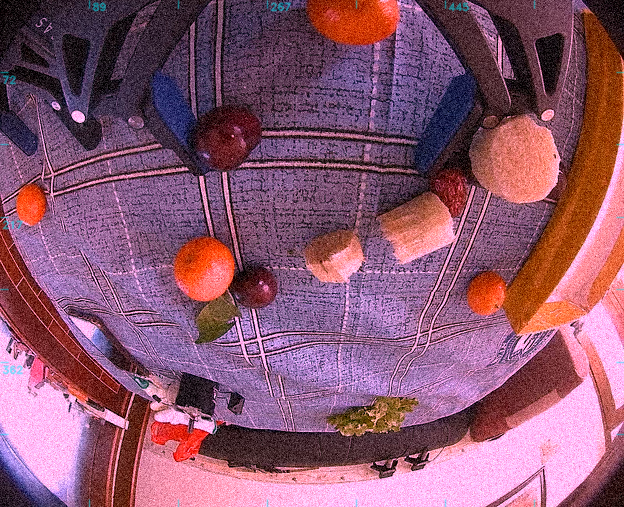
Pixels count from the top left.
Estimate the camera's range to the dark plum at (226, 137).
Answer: About 8.0 cm.
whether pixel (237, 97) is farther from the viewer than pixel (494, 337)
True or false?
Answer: False.
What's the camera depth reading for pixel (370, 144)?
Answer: About 10.4 cm.
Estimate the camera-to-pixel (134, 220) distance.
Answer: About 12.7 cm.
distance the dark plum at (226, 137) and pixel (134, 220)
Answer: About 10.1 cm.
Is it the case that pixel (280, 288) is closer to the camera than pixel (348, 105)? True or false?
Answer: False.
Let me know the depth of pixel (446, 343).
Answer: About 20.2 cm.
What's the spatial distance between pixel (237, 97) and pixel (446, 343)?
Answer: About 26.4 cm.
